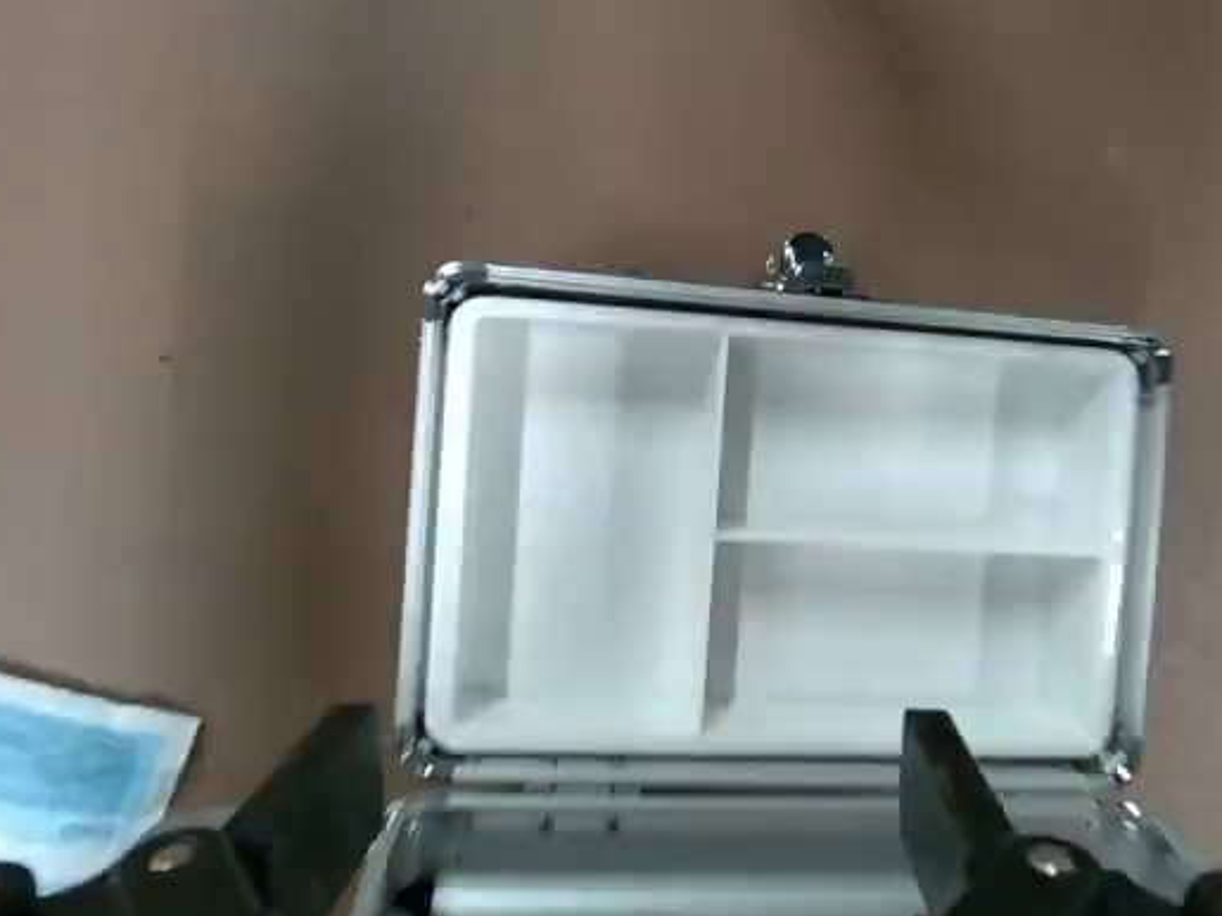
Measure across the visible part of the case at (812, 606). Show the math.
Real size: about 25.1 cm
Edge pixels: (405, 609), (1152, 605)
Size in the image = sqrt((1152 - 405)^2 + (609 - 605)^2) = 747 px
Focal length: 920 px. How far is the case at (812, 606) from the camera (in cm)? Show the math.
Distance from the camera = focal length * real size / size in the image = 920 * 25.1 / 747 = 30.9 cm
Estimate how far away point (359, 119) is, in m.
0.39
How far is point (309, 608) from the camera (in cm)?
38.7
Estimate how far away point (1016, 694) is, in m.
0.34
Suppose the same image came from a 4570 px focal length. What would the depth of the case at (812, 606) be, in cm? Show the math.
Distance from the camera = focal length * real size / size in the image = 4570 * 25.1 / 747 = 153.6 cm
